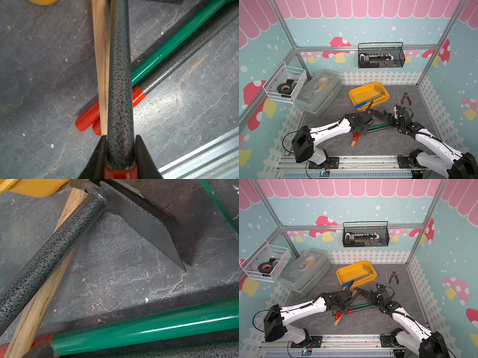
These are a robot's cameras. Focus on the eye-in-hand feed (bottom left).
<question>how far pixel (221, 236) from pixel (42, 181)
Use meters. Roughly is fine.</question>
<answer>0.21 meters.</answer>
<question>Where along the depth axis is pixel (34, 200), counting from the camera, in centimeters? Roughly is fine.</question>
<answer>35 centimeters.</answer>
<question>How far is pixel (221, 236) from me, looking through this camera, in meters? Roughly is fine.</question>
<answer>0.19 meters.</answer>
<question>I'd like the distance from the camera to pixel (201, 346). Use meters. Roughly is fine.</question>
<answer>0.17 meters.</answer>
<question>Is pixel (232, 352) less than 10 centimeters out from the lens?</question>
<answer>No.</answer>
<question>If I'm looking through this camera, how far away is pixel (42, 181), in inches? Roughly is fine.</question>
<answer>11 inches.</answer>
